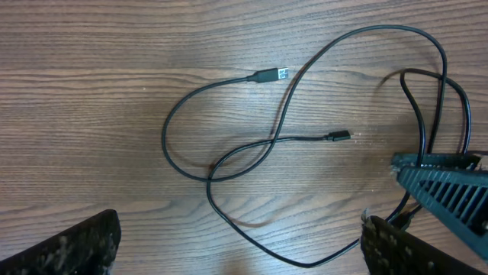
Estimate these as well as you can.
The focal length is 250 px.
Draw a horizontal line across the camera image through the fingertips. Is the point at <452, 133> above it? Yes.
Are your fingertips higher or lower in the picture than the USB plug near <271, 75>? Lower.
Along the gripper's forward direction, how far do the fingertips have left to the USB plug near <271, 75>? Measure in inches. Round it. 9 inches.
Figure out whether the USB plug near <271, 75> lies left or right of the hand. Right.
